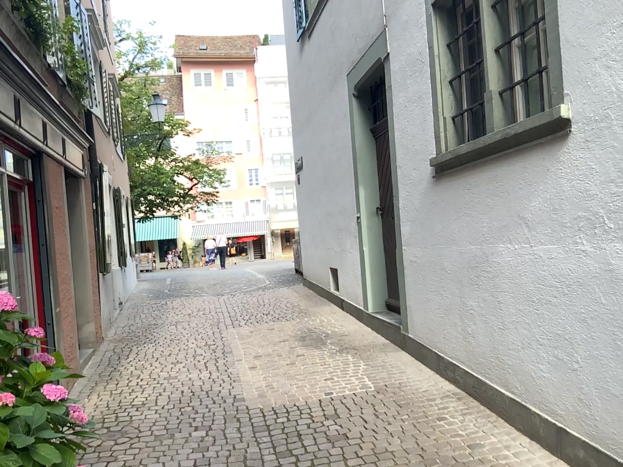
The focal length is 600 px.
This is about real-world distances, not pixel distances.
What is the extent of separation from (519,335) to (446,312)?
4.07 feet

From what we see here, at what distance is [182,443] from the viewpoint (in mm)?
4067

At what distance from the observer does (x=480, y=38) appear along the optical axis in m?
4.33

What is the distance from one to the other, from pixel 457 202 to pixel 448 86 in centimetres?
95

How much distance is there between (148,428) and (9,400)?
2.35 metres

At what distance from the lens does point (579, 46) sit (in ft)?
9.79

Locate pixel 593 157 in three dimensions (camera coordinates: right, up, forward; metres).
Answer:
(1.36, 0.37, 2.93)

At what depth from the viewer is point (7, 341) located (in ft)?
7.95

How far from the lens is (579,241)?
3073 millimetres

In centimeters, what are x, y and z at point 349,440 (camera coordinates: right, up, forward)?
(25, -135, 391)

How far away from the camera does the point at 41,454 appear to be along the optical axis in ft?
7.13

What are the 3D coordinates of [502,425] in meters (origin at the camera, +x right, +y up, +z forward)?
(1.25, -1.26, 3.91)

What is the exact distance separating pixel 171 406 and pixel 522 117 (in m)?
3.43

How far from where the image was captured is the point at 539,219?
3.44 metres

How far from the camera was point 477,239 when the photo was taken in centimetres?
428

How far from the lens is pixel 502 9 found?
4.08 m

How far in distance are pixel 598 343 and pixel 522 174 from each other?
1116mm
